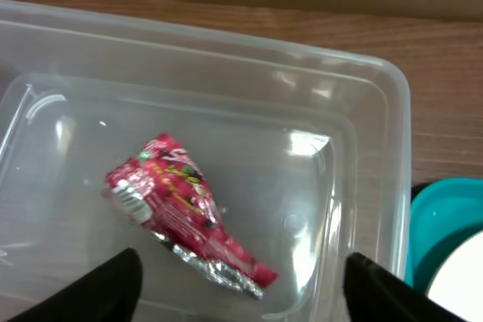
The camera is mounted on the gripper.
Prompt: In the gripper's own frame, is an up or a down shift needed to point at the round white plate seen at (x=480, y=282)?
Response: down

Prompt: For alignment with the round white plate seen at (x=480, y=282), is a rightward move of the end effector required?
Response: yes

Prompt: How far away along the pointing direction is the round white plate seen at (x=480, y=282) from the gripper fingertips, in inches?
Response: 3.4

